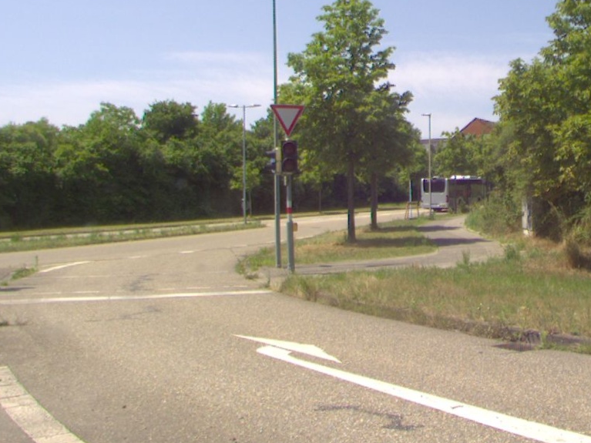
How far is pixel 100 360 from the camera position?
8.17m

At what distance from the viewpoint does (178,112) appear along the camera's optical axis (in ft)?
269

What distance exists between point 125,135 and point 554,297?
201 ft

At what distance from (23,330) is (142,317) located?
1.73 metres

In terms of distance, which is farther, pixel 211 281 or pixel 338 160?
pixel 338 160

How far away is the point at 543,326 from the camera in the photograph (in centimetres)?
875

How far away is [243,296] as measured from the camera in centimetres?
1460

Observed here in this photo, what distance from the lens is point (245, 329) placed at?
1029cm

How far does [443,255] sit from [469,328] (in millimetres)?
12659

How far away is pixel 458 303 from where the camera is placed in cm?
1066

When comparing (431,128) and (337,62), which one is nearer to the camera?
(337,62)

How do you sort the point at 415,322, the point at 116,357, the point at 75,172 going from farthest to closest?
the point at 75,172 > the point at 415,322 > the point at 116,357

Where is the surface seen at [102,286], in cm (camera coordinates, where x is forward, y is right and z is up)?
(1702, -398, -133)

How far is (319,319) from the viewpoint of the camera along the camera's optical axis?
36.4 ft

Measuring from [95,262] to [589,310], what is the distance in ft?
59.1

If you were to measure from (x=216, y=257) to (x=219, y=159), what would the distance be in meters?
52.0

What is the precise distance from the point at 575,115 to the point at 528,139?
1.39m

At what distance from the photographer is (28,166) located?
203 feet

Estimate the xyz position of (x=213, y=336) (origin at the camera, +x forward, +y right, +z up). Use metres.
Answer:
(9.70, -0.97, -1.37)

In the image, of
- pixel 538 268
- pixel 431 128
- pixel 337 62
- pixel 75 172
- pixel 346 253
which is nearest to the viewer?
pixel 538 268

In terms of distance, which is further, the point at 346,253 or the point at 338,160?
the point at 338,160

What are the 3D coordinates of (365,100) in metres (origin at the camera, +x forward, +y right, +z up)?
(26.95, 2.53, 4.14)

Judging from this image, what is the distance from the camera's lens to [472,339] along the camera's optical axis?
897 centimetres
